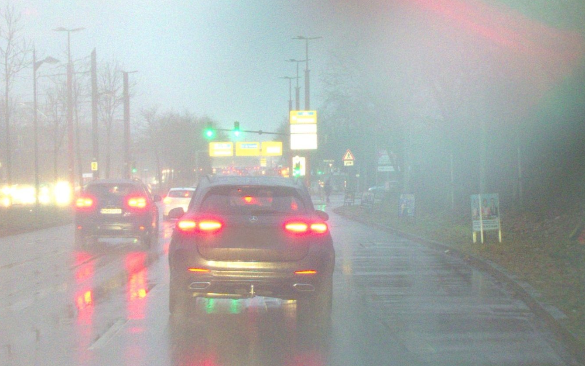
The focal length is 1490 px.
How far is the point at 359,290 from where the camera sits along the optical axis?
625 inches

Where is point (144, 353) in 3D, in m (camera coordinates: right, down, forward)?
(-1.58, 1.81, 15.89)

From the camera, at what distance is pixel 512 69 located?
16849mm

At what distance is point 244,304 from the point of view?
1596cm

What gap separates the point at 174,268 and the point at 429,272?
8.94 ft

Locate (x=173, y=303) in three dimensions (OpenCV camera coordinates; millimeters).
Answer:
(-1267, 1276, 15861)

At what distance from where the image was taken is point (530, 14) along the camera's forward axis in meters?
16.8

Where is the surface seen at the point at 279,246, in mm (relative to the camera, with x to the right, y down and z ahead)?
(-140, 671, 15915)

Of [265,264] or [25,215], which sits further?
[25,215]

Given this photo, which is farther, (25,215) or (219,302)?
(25,215)

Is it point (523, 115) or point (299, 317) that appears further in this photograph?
point (523, 115)

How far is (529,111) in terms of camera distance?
16.9m

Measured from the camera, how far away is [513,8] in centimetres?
1687

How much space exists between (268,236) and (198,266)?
81 centimetres

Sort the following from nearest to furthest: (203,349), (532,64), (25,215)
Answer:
(203,349) < (532,64) < (25,215)

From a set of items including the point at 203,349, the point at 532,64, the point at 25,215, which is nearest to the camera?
the point at 203,349

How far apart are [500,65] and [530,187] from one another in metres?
1.40

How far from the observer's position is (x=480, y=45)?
1688cm

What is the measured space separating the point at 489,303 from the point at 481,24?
3126 millimetres

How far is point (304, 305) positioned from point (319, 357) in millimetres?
571

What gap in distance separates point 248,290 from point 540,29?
14.4 feet

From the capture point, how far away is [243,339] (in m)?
16.0

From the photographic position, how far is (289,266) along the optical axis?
15.9 meters
